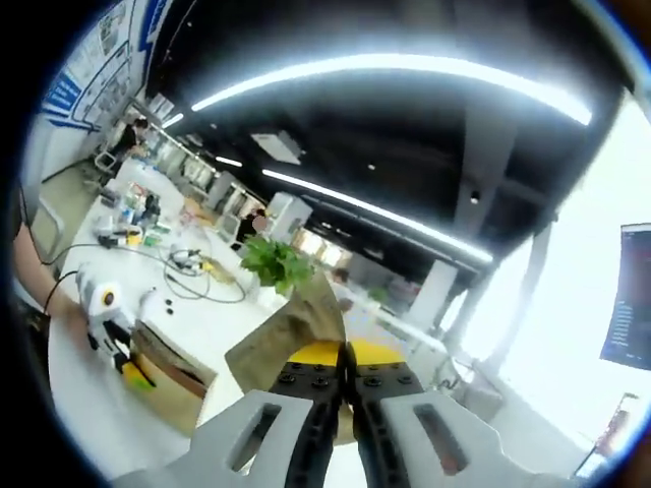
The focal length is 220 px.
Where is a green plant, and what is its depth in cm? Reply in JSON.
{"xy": [279, 266], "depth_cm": 89.7}
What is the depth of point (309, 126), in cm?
311.9
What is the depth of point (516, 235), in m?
2.778
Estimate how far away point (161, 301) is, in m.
0.429
